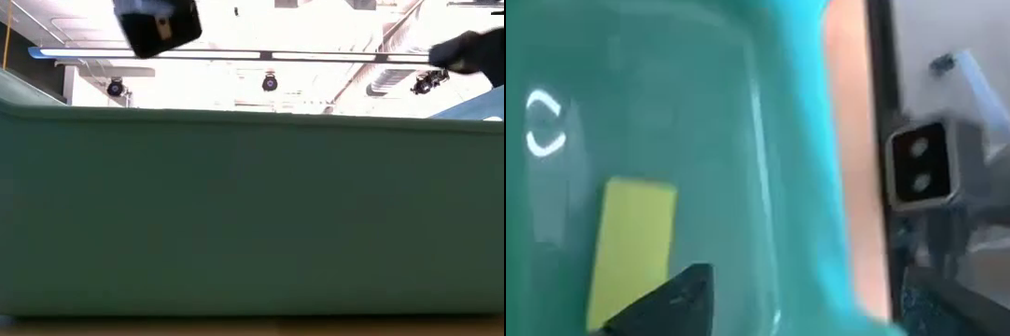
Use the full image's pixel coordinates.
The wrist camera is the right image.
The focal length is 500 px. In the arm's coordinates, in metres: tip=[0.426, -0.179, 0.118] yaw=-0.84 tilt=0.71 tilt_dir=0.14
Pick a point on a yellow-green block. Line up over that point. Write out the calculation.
Yellow-green block: pixel (630, 252)
Where the gripper would land: (671, 304)
Gap right in the picture ≈ -0.022 m
Gap up in the picture ≈ 0.020 m
Picture right, in the arm's axes = (cos(yaw), sin(yaw)) = (cos(-0.84), sin(-0.84)) = (0.667, -0.745)
Picture up, in the arm's axes = (-sin(yaw), cos(yaw)) = (0.745, 0.667)
Move = gap right × picture right + gap up × picture up = -0.022 × (0.667, -0.745) + 0.020 × (0.745, 0.667) = (0.000, 0.030) m
New position = tip + move = (0.426, -0.179) + (0.000, 0.030) = (0.426, -0.149) m
Length of the move = √(0.000² + 0.030²) = 0.030 m
Lined up to begin with (within 0.02 m)? 0.030 ≥ 0.02, so no
